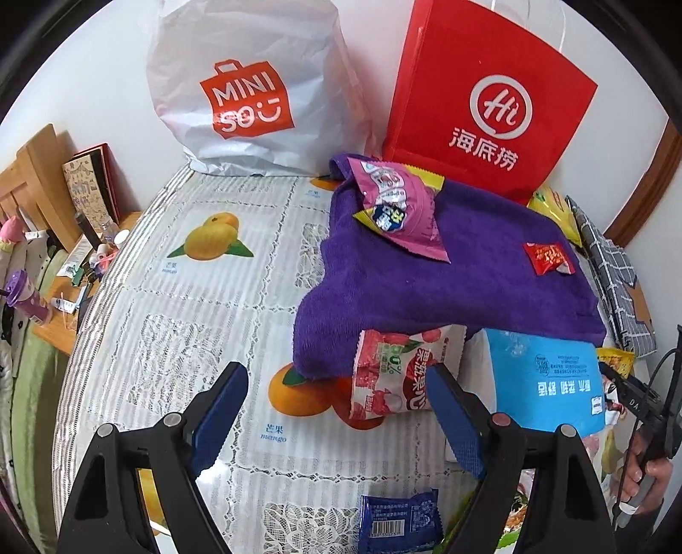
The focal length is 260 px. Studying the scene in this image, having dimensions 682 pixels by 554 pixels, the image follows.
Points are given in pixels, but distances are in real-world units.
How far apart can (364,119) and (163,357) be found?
322mm

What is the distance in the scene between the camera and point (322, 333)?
0.550 ft

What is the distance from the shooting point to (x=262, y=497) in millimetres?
126

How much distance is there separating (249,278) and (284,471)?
0.153 meters

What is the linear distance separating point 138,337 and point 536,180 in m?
0.489

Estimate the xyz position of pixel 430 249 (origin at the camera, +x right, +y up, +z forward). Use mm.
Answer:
(89, 45, 234)

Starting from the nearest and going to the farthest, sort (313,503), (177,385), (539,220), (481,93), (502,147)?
(313,503), (177,385), (481,93), (502,147), (539,220)

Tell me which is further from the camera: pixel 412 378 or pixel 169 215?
pixel 169 215

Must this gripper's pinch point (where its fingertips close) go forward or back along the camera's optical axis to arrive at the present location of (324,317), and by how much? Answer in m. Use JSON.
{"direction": "forward", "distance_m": 0.038}

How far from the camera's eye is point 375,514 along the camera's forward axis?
117 millimetres

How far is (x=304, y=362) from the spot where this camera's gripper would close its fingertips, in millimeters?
46

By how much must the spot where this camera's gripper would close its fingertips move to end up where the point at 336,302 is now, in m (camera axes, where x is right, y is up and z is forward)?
(0.000, 0.031, 0.041)

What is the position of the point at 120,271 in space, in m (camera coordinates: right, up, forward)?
(-0.219, 0.025, 0.199)

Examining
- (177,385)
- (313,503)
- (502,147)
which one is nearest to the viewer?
(313,503)

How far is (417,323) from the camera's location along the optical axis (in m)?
0.167

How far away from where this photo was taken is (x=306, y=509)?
125 millimetres

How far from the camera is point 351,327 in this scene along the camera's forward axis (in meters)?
0.164

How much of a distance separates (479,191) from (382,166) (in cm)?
16.8

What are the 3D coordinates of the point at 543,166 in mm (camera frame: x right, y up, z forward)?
(278, 174, 237)

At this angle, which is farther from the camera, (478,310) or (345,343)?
(478,310)

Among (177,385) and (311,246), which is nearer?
(177,385)

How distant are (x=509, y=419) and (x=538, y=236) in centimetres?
36.0

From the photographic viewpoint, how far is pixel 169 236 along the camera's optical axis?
0.227m

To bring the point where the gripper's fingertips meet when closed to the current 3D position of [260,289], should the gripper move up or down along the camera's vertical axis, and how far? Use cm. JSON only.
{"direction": "up", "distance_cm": 4.0}

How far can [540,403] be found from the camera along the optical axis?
11.9cm

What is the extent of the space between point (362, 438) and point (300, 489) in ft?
0.178

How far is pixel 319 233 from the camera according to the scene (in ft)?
0.816
